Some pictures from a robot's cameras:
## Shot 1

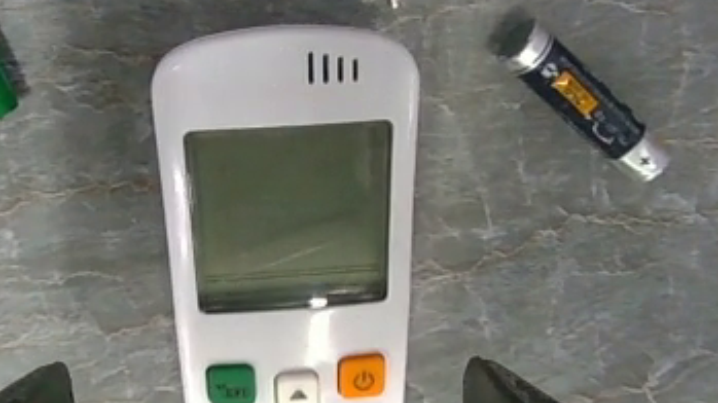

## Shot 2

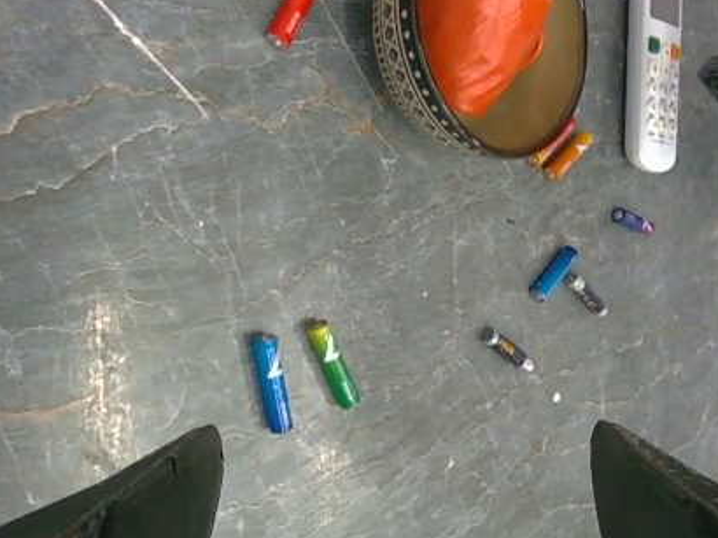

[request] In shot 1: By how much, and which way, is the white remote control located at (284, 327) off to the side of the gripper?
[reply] The sideways correction needed to align the end effector with the white remote control located at (284, 327) is 0.4 centimeters right.
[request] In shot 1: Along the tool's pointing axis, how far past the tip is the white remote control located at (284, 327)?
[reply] The forward offset of the white remote control located at (284, 327) from the gripper's fingertips along the gripper's pointing direction is 1.3 centimeters.
